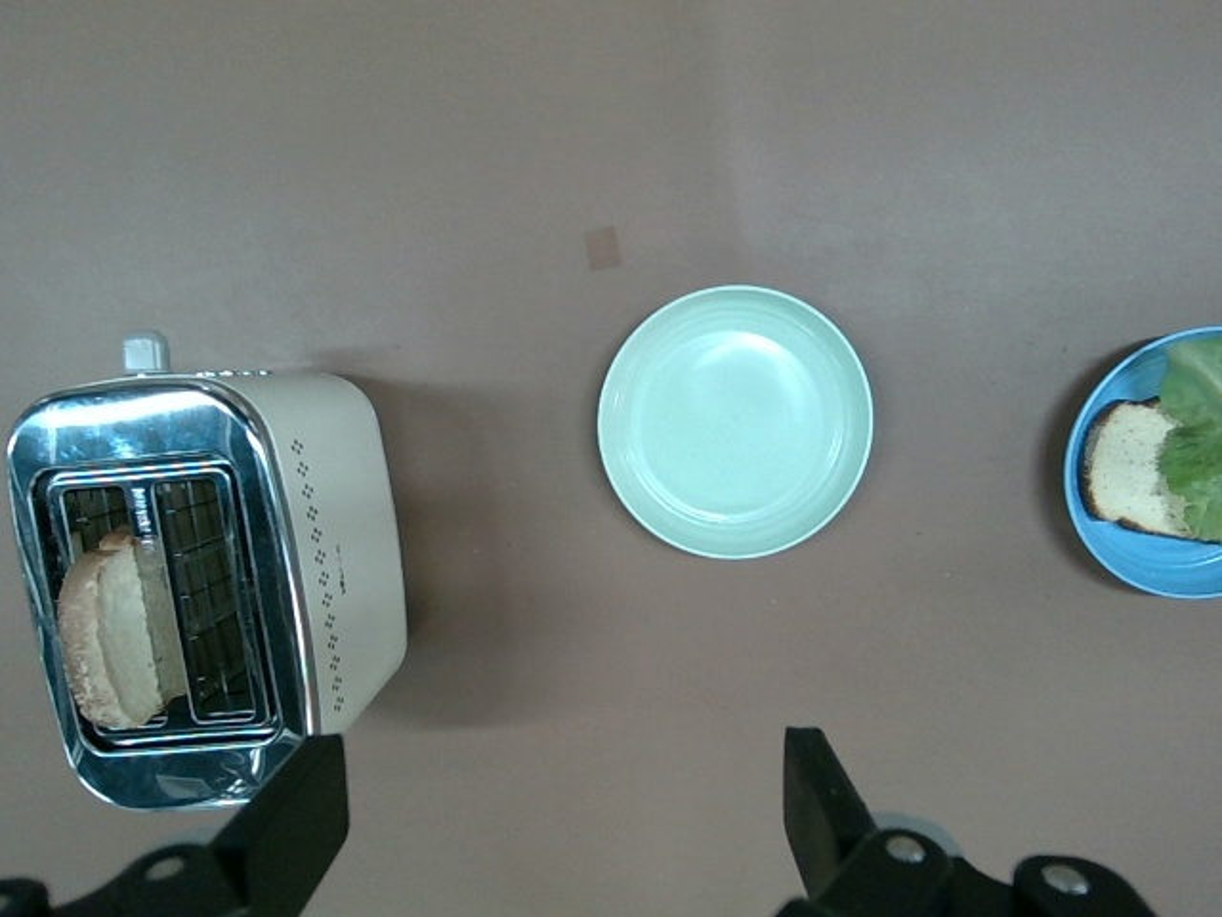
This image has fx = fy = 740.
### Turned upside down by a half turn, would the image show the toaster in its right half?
yes

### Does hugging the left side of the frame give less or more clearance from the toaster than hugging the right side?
less

